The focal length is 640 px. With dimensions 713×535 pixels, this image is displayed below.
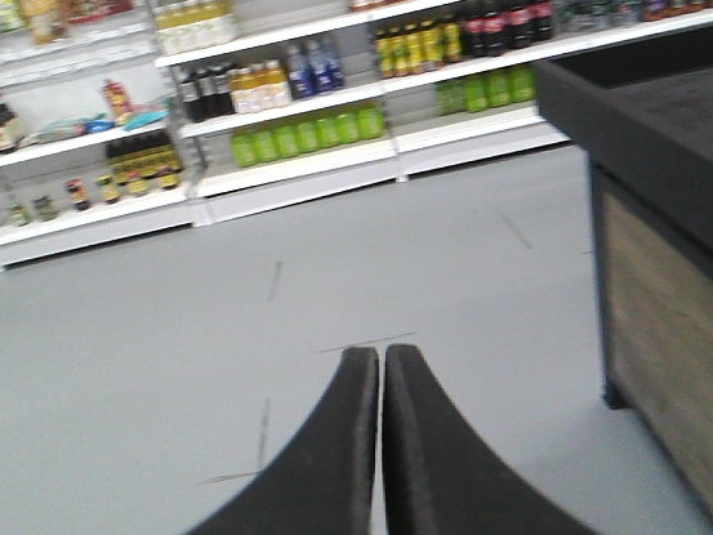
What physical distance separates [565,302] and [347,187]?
131.0cm

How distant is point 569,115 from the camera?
39.81 inches

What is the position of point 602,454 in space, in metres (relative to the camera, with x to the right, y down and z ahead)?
(0.490, 0.372, 1.282)

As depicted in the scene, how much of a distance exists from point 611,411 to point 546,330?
33.1 centimetres

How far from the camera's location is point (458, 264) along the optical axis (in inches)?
81.45

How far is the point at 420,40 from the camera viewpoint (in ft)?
8.79

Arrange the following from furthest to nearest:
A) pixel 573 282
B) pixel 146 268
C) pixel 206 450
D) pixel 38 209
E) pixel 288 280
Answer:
pixel 38 209 → pixel 146 268 → pixel 288 280 → pixel 573 282 → pixel 206 450

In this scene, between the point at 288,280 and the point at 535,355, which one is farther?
the point at 288,280

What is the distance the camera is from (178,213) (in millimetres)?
2828

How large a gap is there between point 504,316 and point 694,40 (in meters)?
0.87

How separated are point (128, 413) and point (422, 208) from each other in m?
1.32

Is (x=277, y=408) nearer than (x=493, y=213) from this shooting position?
Yes

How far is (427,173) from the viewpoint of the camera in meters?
2.84

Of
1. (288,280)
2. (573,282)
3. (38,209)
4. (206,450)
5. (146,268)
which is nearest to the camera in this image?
(206,450)

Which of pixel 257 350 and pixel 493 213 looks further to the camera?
pixel 493 213

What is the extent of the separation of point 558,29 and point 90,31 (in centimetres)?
209.9

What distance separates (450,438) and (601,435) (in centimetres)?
137.1

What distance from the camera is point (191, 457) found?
5.080ft

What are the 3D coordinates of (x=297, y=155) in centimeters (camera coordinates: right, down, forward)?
(-27.7, -52.2, 294.6)

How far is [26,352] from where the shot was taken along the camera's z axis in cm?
217.9

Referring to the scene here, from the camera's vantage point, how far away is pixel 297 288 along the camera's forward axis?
2168 mm

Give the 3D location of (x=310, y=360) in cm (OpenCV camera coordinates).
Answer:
(-12.8, 25.6, 178.2)

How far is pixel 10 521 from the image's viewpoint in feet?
4.90
